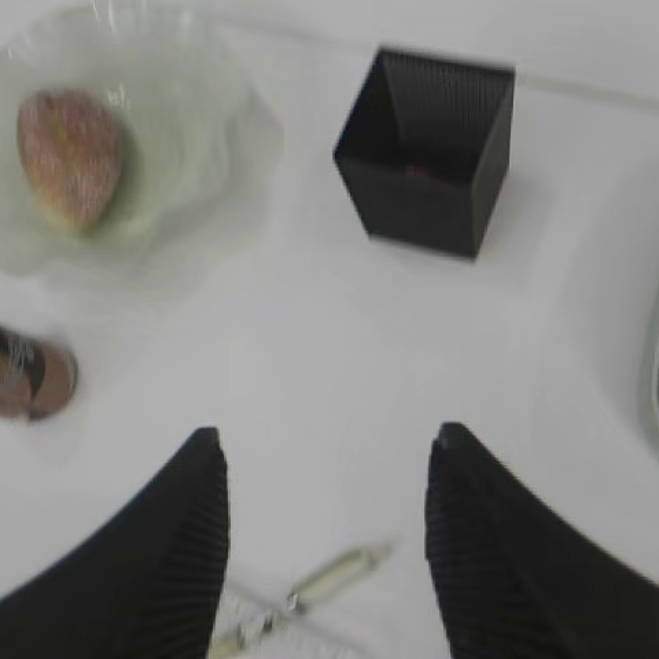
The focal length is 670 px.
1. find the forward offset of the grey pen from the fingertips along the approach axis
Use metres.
around 0.178 m
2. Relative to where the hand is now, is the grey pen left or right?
right
